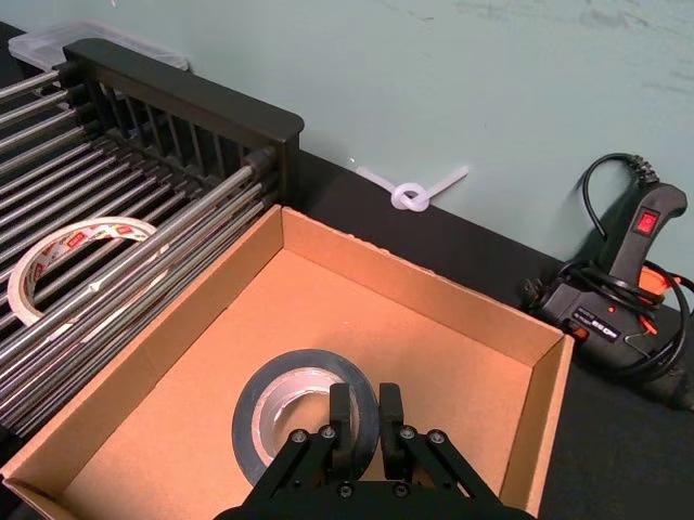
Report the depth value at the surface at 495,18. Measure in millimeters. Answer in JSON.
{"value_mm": 245}
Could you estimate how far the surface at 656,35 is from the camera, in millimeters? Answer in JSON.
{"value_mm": 210}
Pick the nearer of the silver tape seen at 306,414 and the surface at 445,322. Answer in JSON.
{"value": "silver tape seen at 306,414"}
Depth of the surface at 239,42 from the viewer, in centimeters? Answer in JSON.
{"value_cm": 37}
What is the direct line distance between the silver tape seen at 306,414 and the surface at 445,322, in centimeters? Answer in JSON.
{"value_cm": 11}
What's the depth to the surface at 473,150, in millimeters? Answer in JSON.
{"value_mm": 306}
